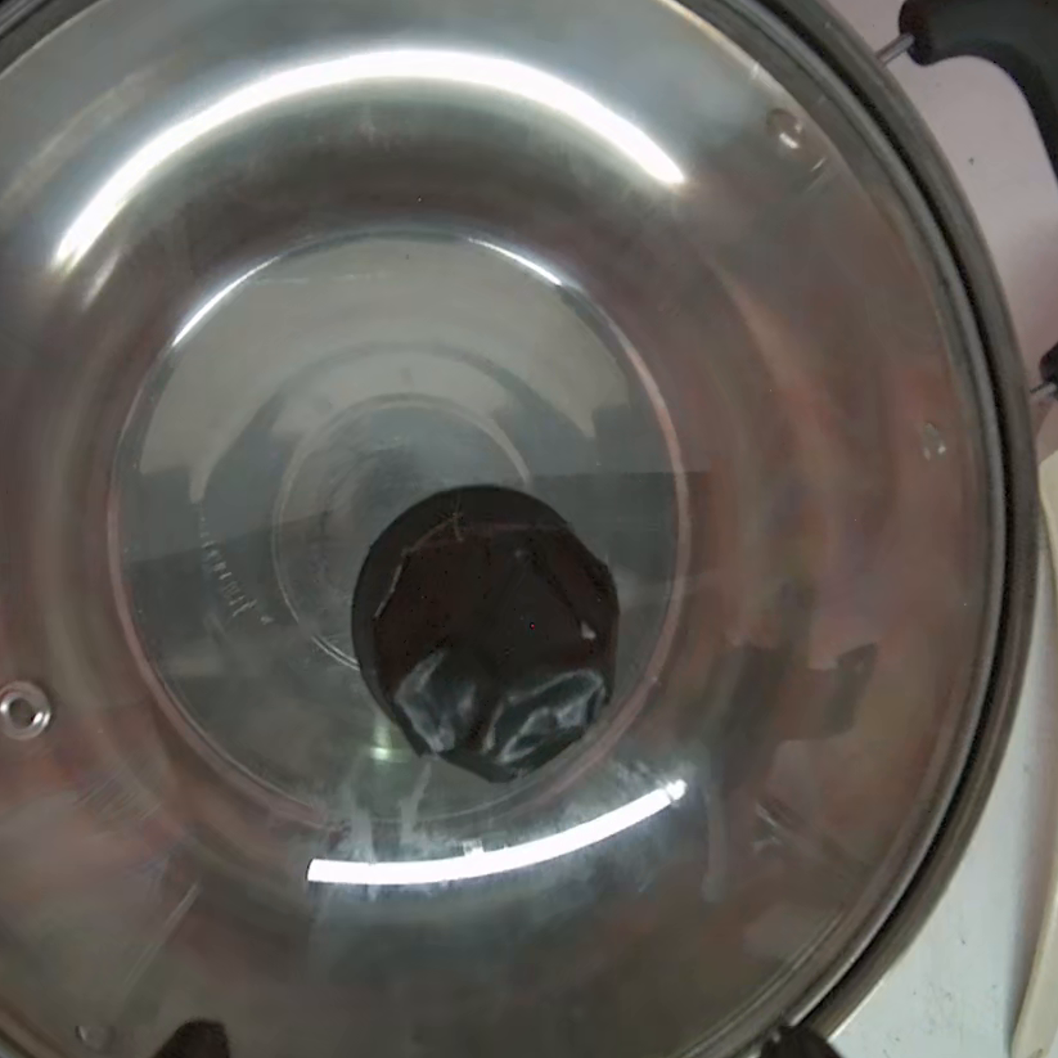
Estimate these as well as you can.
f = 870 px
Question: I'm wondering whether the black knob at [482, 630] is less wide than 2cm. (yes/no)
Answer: no

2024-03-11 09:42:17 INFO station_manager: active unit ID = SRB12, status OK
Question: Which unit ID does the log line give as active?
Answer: SRB12

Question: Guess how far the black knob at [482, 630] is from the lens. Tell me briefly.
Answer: About 12.9cm from the camera.

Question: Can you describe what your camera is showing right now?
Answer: I see a close view from above of a round, shiny, see-through lid with a dark knob, resting on a piece of cookware with black handle parts at the right.

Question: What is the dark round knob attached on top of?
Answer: It is on top of the clear, shiny lid.

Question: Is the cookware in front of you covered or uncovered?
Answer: It is covered.

